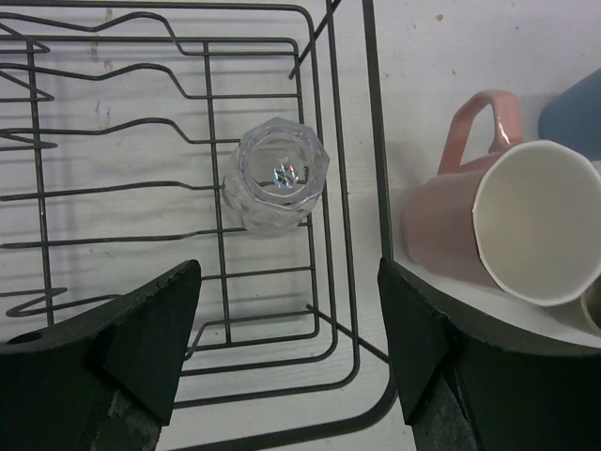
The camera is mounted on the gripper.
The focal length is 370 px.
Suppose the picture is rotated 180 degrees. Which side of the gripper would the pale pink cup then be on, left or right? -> left
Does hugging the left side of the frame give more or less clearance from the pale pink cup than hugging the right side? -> more
